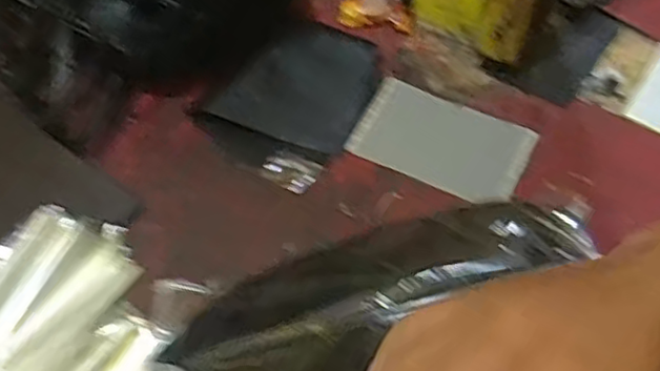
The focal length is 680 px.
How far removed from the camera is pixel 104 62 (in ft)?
2.741

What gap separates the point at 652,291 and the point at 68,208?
733 mm

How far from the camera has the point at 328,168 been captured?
0.857 metres

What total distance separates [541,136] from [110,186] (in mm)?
546

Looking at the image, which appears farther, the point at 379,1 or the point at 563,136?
the point at 379,1

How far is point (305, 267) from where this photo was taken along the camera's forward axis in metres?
0.598

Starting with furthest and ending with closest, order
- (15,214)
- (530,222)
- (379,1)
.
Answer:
(379,1), (15,214), (530,222)

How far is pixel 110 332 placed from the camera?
0.712 meters

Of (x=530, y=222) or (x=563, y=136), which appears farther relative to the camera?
(x=563, y=136)

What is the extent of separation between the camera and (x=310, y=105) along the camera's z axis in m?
0.900

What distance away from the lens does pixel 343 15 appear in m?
0.989

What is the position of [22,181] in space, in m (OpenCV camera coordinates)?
(-0.372, -0.005, 0.835)

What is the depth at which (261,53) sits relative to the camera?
88.6 cm

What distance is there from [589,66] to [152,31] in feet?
1.908

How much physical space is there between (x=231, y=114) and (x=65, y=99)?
0.201m

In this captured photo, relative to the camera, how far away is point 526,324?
0.206m

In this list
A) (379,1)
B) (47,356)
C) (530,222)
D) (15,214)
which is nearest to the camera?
(530,222)

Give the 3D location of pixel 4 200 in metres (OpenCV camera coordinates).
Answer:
(-0.390, 0.018, 0.828)

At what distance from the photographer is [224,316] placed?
23.18 inches

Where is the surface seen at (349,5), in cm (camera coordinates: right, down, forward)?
(2.9, -26.0, 99.2)

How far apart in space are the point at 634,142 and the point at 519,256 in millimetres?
464

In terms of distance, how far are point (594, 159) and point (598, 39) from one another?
202mm
